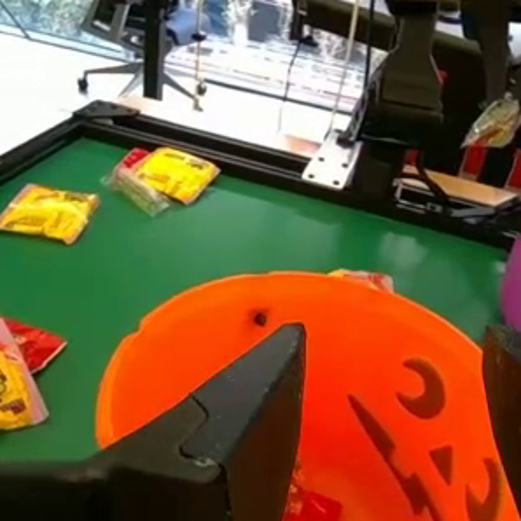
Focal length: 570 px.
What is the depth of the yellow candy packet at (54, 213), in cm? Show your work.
True size ≈ 7.4 cm
Edge pixels: (10, 205), (87, 220)
Size in pixels = √((87 − 10)² + (220 − 205)²) = 78 px
Distance = focal length × true size ÷ size in pixels = 570 × 7.4 ÷ 78 = 54.1 cm
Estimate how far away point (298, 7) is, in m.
1.09
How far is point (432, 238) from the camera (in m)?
0.64
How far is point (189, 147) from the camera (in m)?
0.70
